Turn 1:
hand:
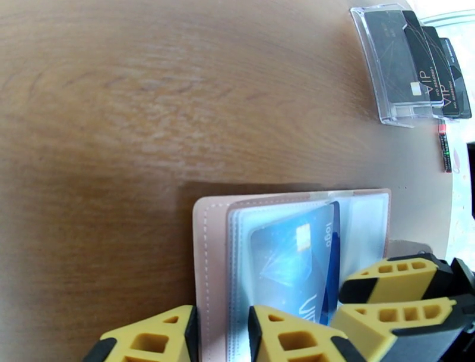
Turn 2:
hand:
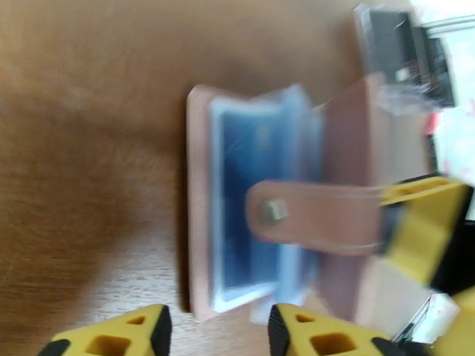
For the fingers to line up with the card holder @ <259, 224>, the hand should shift 0.4 inches to the right.
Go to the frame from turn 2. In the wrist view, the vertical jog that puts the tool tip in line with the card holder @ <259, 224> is 0.5 inches up.
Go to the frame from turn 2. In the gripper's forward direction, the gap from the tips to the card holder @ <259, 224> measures 1.3 inches.
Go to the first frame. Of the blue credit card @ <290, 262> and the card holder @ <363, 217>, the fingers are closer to the blue credit card.
